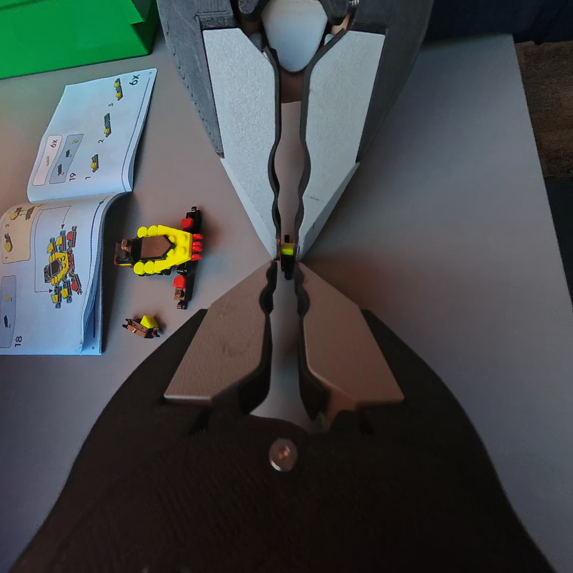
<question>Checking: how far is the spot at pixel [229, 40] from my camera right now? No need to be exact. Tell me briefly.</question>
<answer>It's 8 centimetres away.</answer>
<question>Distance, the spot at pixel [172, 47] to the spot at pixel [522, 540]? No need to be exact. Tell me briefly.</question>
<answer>Straight line: 16 centimetres.</answer>
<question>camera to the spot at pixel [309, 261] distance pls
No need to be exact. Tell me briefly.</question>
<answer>16 centimetres from the camera.</answer>
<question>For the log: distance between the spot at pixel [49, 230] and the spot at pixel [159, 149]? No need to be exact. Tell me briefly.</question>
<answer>About 10 centimetres apart.</answer>
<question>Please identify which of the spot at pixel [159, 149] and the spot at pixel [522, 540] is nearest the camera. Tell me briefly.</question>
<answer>That would be the spot at pixel [522, 540].</answer>
